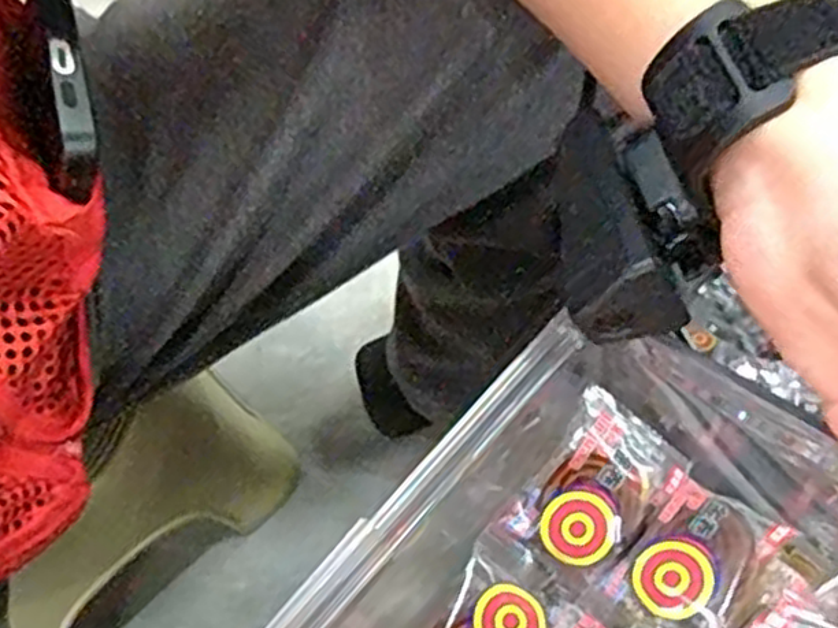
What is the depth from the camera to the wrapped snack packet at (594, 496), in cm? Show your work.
Edge pixels: (643, 421), (537, 561)
Physical span across the line of sight ≈ 6.2 cm
Span in pixels = √((643 − 537)² + (561 − 421)²) = 176 px
Focal length ≈ 860 px
Depth = focal length × physical span / span in pixels = 860 × 6.2 / 176 = 30.3 cm
